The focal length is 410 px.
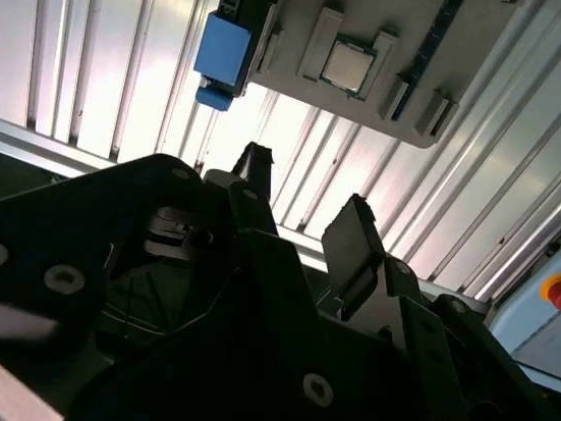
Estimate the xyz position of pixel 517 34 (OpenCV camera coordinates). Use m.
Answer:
(0.189, -0.140, 0.321)

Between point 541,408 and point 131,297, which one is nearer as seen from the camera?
point 541,408

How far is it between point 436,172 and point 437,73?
9.6 cm

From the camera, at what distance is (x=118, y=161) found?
1.292 feet

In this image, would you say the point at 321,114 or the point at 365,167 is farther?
the point at 365,167

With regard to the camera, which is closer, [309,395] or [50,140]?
[309,395]

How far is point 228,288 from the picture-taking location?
0.088 metres

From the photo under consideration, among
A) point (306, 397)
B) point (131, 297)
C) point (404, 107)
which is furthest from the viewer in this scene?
point (131, 297)

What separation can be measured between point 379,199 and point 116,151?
263 mm

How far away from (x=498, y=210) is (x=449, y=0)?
0.685 ft

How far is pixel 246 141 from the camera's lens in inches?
14.90

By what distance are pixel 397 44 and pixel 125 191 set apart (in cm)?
28.3

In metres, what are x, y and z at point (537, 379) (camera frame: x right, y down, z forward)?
(0.307, 0.202, 0.476)

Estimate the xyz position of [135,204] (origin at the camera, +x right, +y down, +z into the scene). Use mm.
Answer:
(-32, -1, 89)

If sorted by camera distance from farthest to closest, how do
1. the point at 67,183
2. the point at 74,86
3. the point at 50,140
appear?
1. the point at 50,140
2. the point at 74,86
3. the point at 67,183

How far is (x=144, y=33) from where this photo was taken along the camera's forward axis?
33.5 centimetres

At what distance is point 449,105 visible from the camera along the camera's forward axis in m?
0.326

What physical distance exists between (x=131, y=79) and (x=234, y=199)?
0.295 metres

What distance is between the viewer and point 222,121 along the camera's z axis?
1.214 ft

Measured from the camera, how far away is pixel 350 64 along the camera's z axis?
0.322 m

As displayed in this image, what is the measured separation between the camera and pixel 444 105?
1.056 ft

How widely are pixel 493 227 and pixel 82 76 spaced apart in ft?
1.378

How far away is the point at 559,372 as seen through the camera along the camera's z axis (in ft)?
1.541
